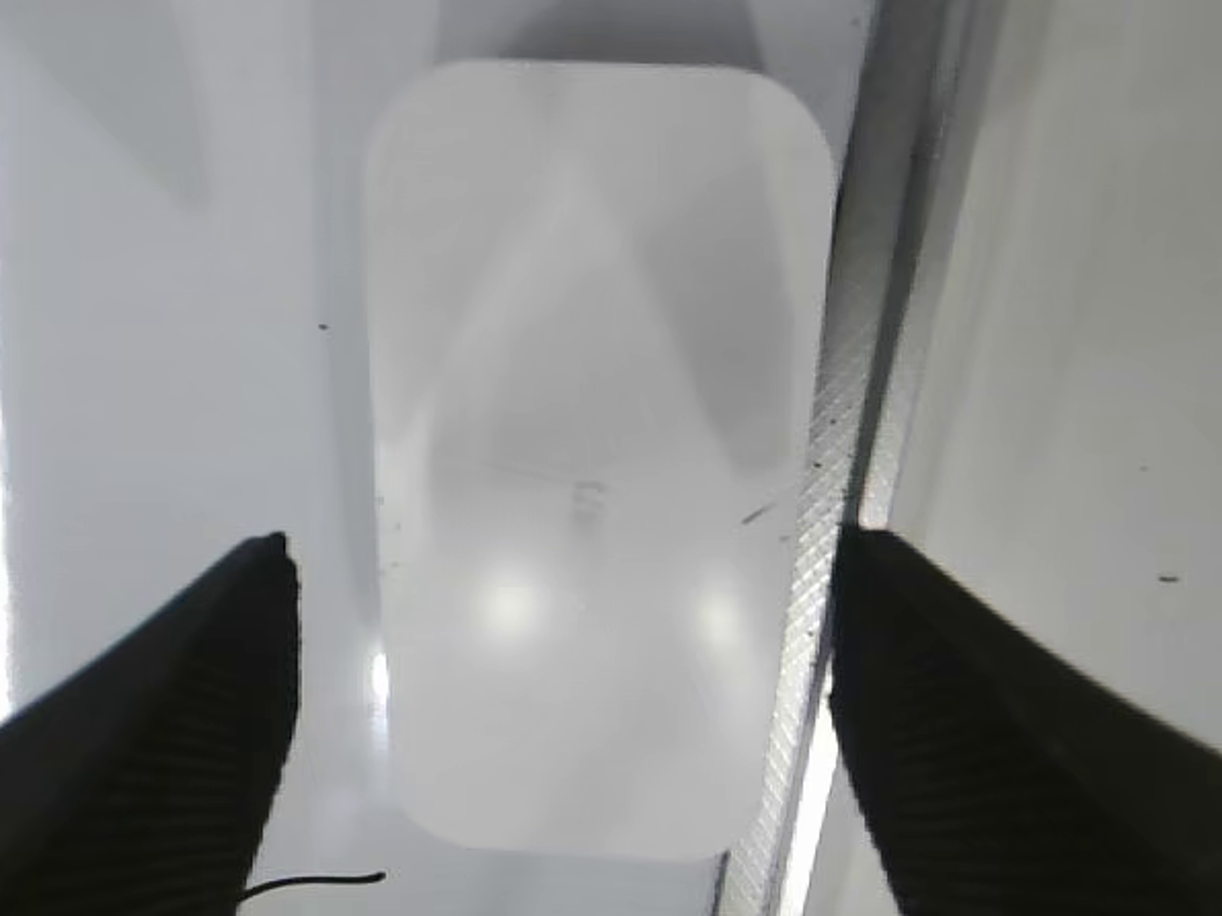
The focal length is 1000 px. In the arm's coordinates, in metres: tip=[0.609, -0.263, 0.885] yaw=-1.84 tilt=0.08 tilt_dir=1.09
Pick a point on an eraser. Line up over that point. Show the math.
Eraser: pixel (598, 444)
Spot straight below the gripper: (568, 510)
Gap right in the picture ≈ 0.004 m
Gap up in the picture ≈ 0.011 m
Picture right, in the arm's axes = (cos(yaw), sin(yaw)) = (cos(-1.84), sin(-1.84)) = (-0.266, -0.964)
Picture up, in the arm's axes = (-sin(yaw), cos(yaw)) = (0.964, -0.266)
Move = gap right × picture right + gap up × picture up = 0.004 × (-0.266, -0.964) + 0.011 × (0.964, -0.266) = (0.010, -0.007) m
New position = tip + move = (0.609, -0.263) + (0.010, -0.007) = (0.619, -0.270) m
Length of the move = √(0.010² + (-0.007)²) = 0.012 m
Lined up before moving (within 0.02 m)? 0.012 < 0.02, so yes
